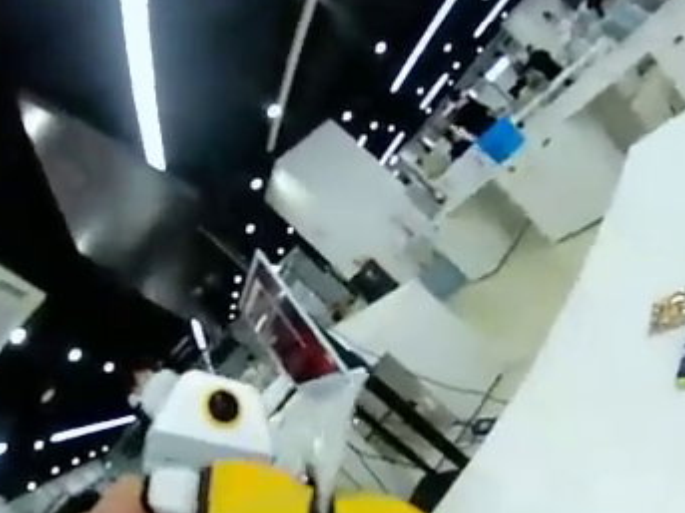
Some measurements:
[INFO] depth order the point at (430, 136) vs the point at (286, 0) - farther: the point at (430, 136)
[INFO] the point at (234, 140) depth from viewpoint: 403 cm
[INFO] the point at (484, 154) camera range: 307 cm
